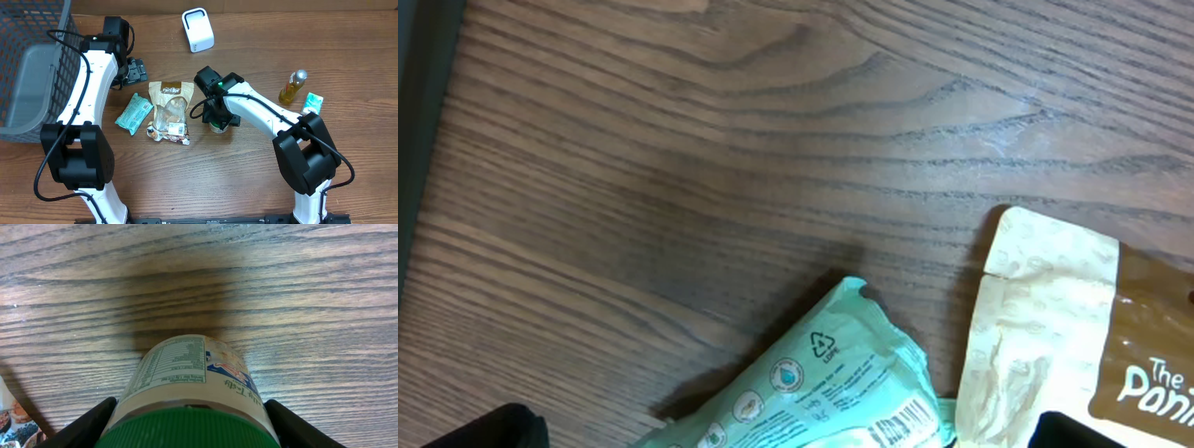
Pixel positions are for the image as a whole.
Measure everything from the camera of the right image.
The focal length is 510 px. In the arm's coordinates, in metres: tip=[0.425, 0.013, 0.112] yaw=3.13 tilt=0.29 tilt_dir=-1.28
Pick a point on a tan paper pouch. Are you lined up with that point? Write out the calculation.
Tan paper pouch: pixel (1091, 364)
Where the gripper would land: (804, 287)
Gap right in the picture ≈ 0.099 m
Gap up in the picture ≈ -0.015 m
Picture right, in the arm's axes = (cos(yaw), sin(yaw)) = (cos(3.13), sin(3.13)) = (-1.000, 0.012)
Picture up, in the arm's axes = (-sin(yaw), cos(yaw)) = (-0.012, -1.000)
Move = gap right × picture right + gap up × picture up = 0.099 × (-1.000, 0.012) + (-0.015) × (-0.012, -1.000) = (-0.099, 0.016) m
New position = tip + move = (0.425, 0.013) + (-0.099, 0.016) = (0.326, 0.029) m
Distance to move = √((-0.099)² + 0.016²) = 0.100 m
Lined up (within 0.02 m)? 0.100 ≥ 0.02, so no
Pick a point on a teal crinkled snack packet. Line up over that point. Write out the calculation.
Teal crinkled snack packet: pixel (795, 427)
Where the gripper would land: (804, 287)
Gap right in the picture ≈ -0.001 m
Gap up in the picture ≈ -0.048 m
Picture right, in the arm's axes = (cos(yaw), sin(yaw)) = (cos(3.13), sin(3.13)) = (-1.000, 0.012)
Picture up, in the arm's axes = (-sin(yaw), cos(yaw)) = (-0.012, -1.000)
Move = gap right × picture right + gap up × picture up = -0.001 × (-1.000, 0.012) + (-0.048) × (-0.012, -1.000) = (0.002, 0.048) m
New position = tip + move = (0.425, 0.013) + (0.002, 0.048) = (0.427, 0.061) m
Distance to move = √(0.002² + 0.048²) = 0.048 m
Lined up already (within 0.02 m)? 0.048 ≥ 0.02, so no
